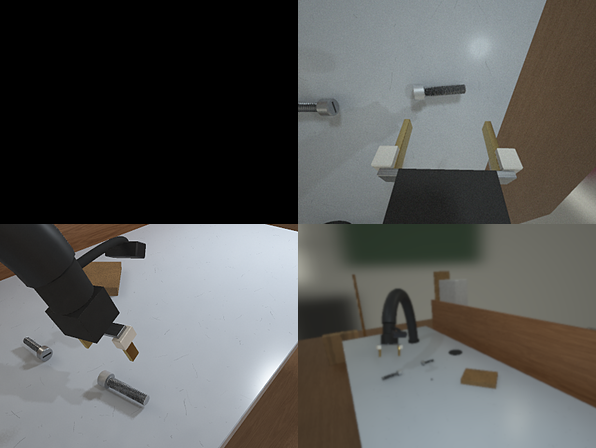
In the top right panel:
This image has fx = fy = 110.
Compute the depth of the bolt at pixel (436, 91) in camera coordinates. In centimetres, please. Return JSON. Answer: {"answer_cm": 21.9}
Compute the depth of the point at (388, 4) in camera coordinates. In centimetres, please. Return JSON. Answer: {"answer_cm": 16.8}
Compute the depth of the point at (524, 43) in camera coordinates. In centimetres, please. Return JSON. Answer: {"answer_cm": 24.1}
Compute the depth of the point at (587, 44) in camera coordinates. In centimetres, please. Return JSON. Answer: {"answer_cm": 121.8}
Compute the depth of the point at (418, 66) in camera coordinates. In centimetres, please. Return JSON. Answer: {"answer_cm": 21.4}
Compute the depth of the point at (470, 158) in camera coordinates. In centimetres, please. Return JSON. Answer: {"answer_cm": 36.7}
